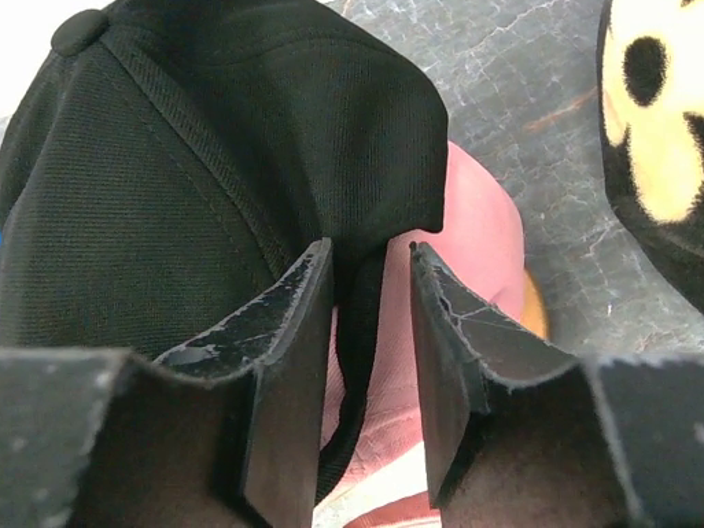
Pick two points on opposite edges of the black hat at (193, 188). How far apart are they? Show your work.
True size ≈ 12.3 cm
Opposite edges: (20, 107), (382, 278)
Apparent size = √((382 − 20)² + (278 − 107)²) = 400 px
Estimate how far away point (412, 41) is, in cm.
43.6
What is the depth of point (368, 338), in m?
0.145
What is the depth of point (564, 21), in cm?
38.6
